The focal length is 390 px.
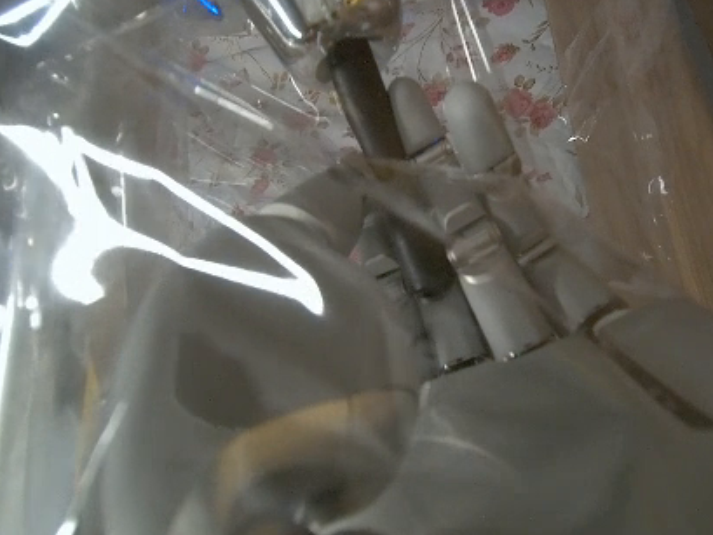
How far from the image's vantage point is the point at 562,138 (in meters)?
0.58

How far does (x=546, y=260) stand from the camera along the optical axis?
9.1cm

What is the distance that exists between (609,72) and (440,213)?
17.40 inches

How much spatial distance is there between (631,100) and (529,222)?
37.3 cm

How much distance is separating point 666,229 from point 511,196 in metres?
0.31

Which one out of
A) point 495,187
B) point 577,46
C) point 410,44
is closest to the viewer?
point 495,187

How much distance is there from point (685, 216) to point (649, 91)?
0.12 meters

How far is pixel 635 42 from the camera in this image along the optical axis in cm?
34.0

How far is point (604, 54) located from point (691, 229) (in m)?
0.24

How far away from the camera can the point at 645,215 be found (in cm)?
34.3

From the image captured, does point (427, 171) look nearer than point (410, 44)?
Yes

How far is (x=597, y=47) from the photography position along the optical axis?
431mm

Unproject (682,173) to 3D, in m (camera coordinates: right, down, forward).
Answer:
(0.261, -0.069, 0.278)

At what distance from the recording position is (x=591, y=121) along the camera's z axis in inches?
18.15

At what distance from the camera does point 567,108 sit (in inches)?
21.73

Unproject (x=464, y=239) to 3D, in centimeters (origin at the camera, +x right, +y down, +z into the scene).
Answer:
(2.8, -0.7, 9.8)

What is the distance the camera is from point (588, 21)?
0.45 meters

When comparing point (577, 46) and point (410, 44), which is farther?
point (410, 44)

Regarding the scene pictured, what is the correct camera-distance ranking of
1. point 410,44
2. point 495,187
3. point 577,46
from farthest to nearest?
point 410,44
point 577,46
point 495,187

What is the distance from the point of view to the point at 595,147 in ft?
1.49

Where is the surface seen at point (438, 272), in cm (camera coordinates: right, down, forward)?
(2.2, 0.1, 10.2)

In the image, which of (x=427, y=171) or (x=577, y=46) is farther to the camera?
(x=577, y=46)
